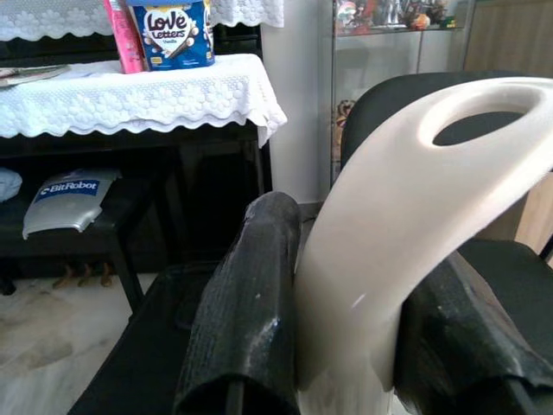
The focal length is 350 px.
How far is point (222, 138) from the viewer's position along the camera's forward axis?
736 millimetres

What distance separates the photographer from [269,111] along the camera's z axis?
2.322 ft

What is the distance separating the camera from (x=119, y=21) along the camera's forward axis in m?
0.688

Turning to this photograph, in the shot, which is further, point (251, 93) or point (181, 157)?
point (181, 157)

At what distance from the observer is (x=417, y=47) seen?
1112mm

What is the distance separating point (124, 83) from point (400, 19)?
2.484 feet

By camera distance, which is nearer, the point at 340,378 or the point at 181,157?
the point at 340,378

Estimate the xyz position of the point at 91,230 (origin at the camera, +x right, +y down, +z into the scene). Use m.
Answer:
(-0.423, 0.057, 0.769)

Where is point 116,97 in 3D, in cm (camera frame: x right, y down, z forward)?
(-33.1, -21.6, 69.3)

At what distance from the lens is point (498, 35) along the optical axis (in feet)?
3.136

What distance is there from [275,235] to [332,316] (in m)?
0.019

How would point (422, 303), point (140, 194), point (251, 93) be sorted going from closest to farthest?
point (422, 303) < point (251, 93) < point (140, 194)

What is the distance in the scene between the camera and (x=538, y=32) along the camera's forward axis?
0.833 metres

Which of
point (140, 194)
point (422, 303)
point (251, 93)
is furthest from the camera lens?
point (140, 194)

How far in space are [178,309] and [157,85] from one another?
20.13 inches

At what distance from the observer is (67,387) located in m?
0.901

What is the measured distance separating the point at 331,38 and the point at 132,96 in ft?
1.994

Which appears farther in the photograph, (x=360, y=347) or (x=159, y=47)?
(x=159, y=47)

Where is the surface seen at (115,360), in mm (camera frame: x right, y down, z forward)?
(-347, 324, 722)

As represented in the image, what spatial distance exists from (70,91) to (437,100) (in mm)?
797

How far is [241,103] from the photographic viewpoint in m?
0.699

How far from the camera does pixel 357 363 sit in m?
0.062
